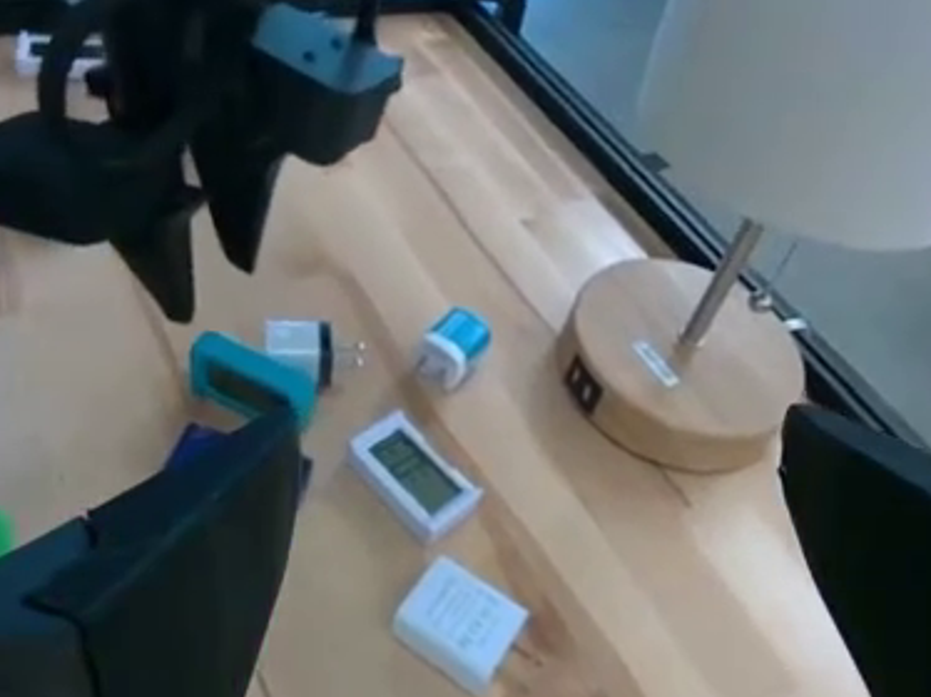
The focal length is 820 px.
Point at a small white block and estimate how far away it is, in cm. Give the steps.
Position in the image: (456, 621)
Edges: (411, 593), (505, 655)
Size in pixels = √((505 − 411)² + (655 − 593)²) = 113 px
Real size ≈ 4.6 cm
Depth = focal length × real size ÷ size in pixels = 820 × 4.6 ÷ 113 = 33.4 cm
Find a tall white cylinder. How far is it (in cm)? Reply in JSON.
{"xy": [894, 1], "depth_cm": 26.0}
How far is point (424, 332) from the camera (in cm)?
47.5
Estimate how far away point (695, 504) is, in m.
0.433
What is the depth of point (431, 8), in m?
0.758
